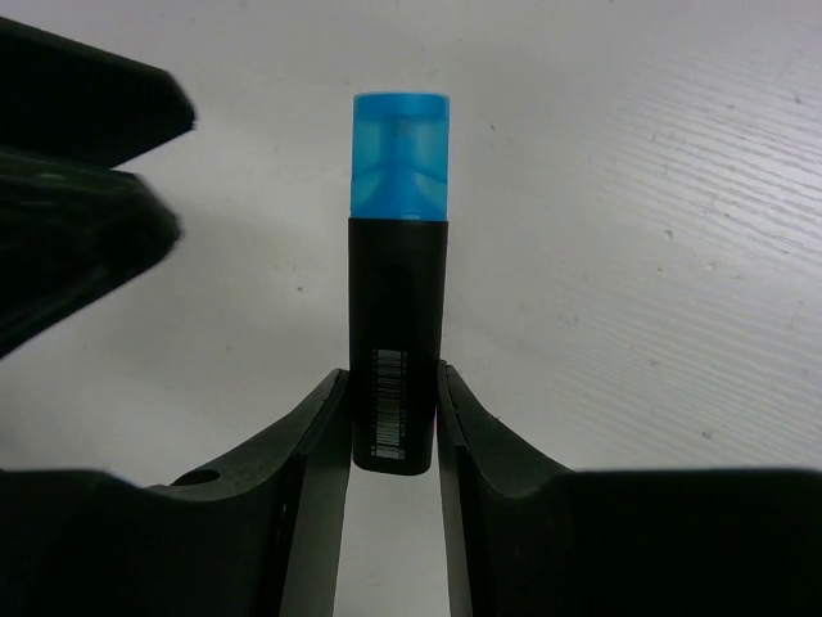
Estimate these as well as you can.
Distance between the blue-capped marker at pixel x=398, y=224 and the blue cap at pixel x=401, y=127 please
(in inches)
They're about 0.9 inches apart.
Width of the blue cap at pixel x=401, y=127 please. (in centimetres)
2.5 centimetres
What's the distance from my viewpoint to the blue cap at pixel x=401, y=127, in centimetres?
The camera is 12.8 centimetres from the blue cap at pixel x=401, y=127.
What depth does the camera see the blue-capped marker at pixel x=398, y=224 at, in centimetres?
The depth is 13.1 centimetres.
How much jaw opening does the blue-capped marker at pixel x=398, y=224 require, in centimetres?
2.5 centimetres or so.
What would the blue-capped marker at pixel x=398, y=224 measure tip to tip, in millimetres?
It comes to about 102 millimetres.
